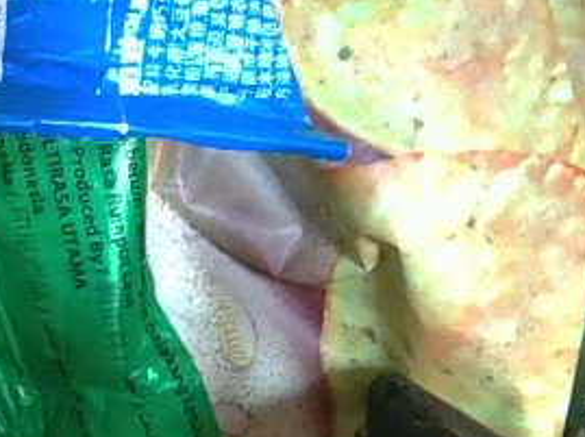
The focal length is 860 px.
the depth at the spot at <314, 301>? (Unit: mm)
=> 142 millimeters
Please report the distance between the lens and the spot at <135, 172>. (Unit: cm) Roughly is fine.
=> 13 centimeters
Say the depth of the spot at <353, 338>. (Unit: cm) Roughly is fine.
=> 14 centimeters
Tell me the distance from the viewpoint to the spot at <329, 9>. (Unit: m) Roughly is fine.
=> 0.13 meters
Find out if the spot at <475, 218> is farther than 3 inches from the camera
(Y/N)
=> Y
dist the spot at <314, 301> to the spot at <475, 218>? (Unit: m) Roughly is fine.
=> 0.03 meters
